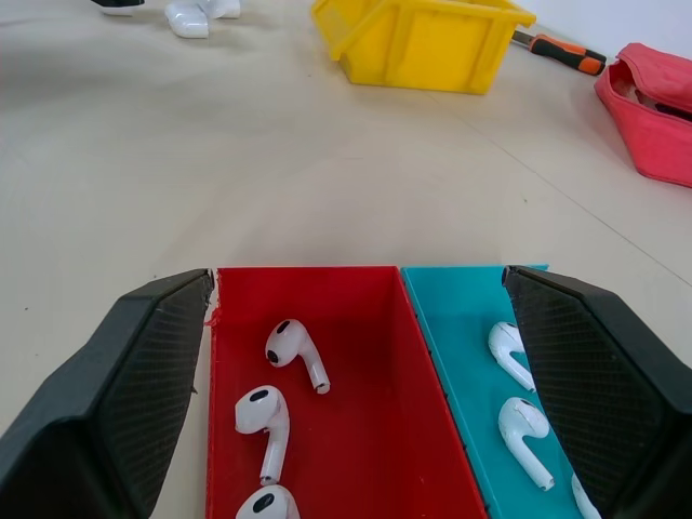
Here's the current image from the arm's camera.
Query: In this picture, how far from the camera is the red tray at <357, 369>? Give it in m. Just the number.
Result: 0.199
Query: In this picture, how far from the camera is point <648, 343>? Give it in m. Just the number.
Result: 0.065
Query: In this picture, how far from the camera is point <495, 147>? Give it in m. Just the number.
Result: 0.397
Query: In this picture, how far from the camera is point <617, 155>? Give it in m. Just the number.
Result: 0.430
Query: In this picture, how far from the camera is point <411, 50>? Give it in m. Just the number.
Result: 0.389
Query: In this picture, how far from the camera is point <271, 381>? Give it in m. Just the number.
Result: 0.187
